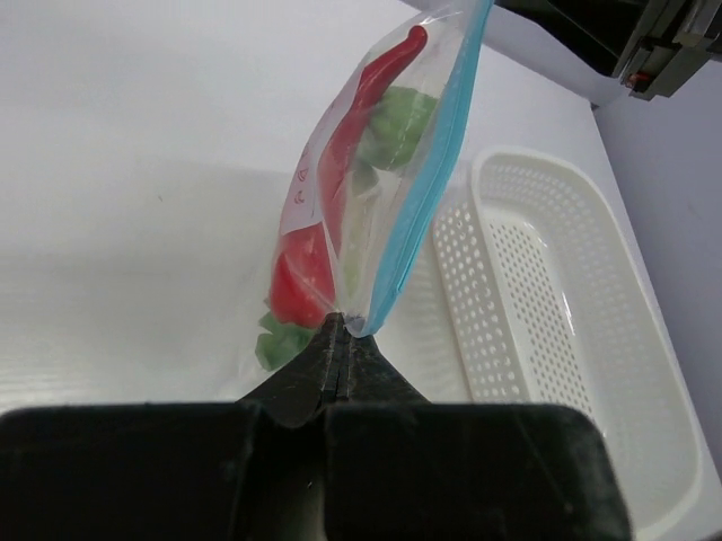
Query: distance camera pixel (396, 266)
Give it in inches. Return JSON.
Result: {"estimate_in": 5.6}
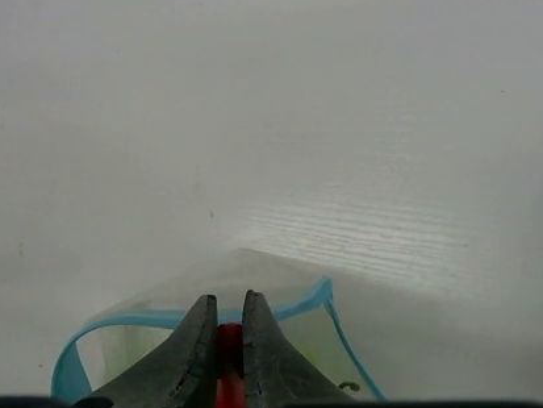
Query: distance camera pixel (539, 291)
Give it in inches. Return JSON.
Result: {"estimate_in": 10.1}
